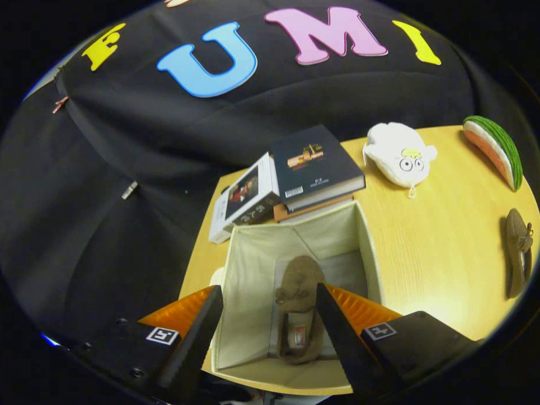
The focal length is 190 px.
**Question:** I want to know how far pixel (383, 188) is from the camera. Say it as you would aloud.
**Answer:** seventeen inches

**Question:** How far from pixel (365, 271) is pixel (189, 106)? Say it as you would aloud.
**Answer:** thirty inches

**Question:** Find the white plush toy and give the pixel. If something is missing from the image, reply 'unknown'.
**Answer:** (399, 154)

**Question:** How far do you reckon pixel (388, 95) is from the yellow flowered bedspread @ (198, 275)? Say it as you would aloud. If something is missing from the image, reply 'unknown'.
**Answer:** unknown

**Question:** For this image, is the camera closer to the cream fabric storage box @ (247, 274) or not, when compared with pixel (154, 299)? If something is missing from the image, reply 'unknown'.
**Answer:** yes

